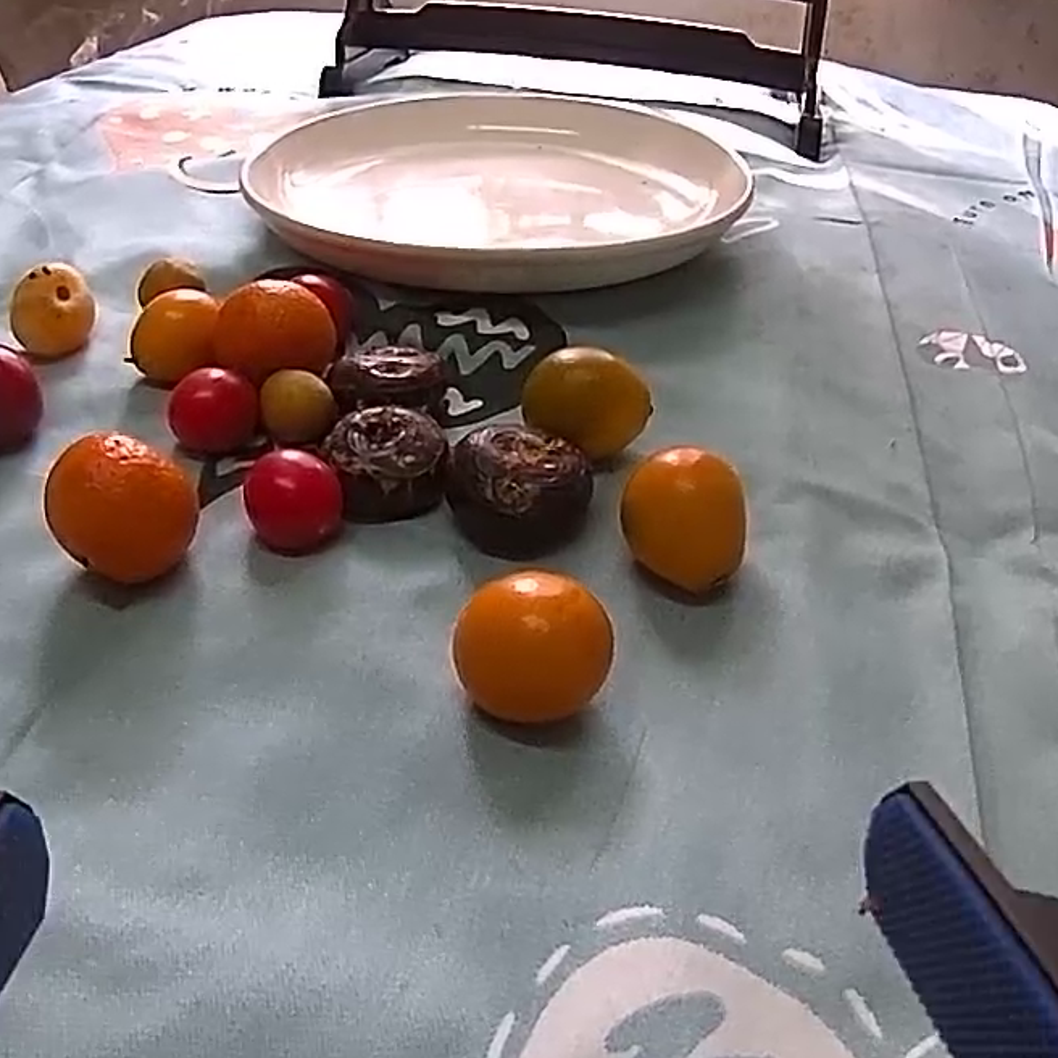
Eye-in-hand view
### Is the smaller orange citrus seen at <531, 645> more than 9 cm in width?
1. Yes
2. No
2. No

